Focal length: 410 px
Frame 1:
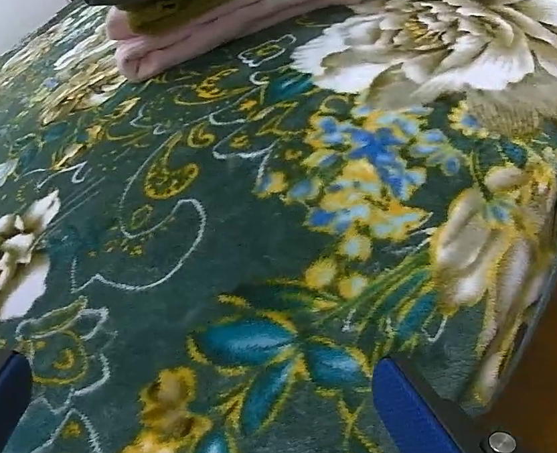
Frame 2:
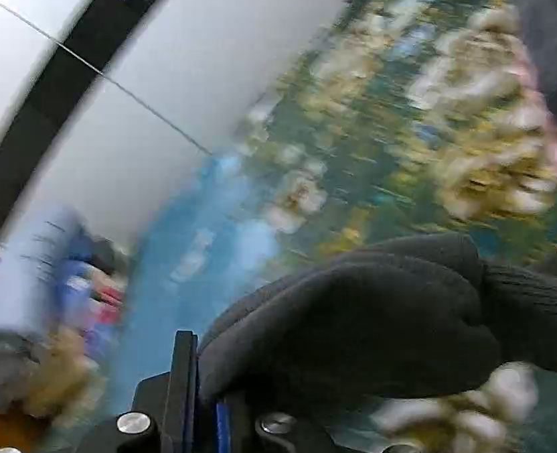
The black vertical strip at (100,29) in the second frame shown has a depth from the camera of 154.2 centimetres.
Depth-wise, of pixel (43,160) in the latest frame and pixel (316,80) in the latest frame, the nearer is pixel (316,80) in the latest frame.
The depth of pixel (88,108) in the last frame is 167.4 centimetres.
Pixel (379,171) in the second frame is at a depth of 59.5 centimetres.
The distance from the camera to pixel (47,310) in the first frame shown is 21.5 centimetres.
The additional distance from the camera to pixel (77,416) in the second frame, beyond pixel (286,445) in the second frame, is 90.2 centimetres.
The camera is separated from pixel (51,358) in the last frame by 100.4 centimetres.
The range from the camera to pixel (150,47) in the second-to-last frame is 37.7 centimetres.
